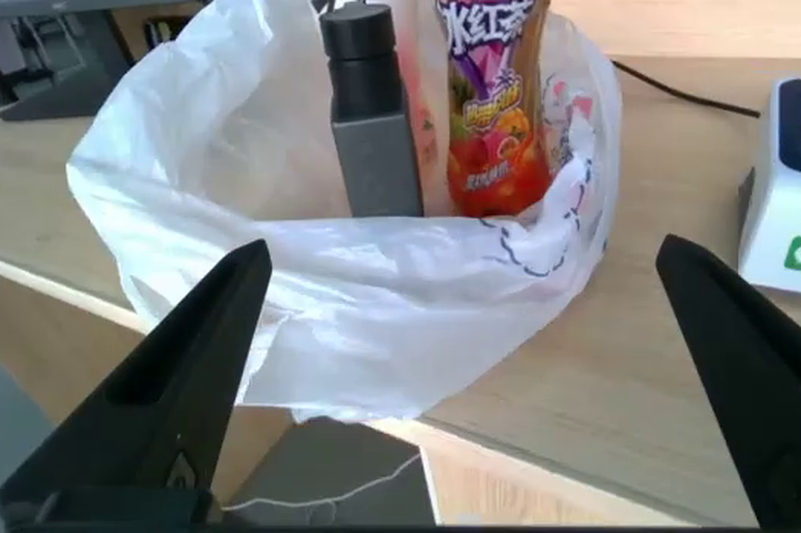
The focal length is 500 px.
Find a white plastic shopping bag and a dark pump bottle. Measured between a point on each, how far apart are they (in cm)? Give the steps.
White plastic shopping bag: pixel (387, 290), depth ~ 20.3 cm
Dark pump bottle: pixel (372, 113), depth ~ 20.4 cm
Offset in the image plane ~ 7.4 cm
Depth offset = 20.4 - 20.3 = 0.1 cm
Total distance = sqrt(offset in the image plane**2 + depth offset**2) = sqrt(7.4**2 + 0.1**2) = 7.4 cm
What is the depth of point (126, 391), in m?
0.076
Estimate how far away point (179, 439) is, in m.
0.075
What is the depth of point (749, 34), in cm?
48.3
